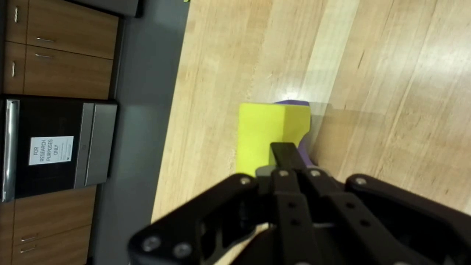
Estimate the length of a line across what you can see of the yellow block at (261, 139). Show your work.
Real span ~ 4.2 cm
Opposite edges: (237, 138), (299, 142)
Span in the image = sqrt((299 - 237)**2 + (142 - 138)**2) = 62 px
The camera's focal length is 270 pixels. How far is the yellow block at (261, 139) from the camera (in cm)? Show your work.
Depth = focal length * real span / span in the image = 270 * 4.2 / 62 = 18.3 cm
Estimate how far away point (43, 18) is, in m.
1.826
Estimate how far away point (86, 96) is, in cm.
221.4
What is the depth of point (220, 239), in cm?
10.6
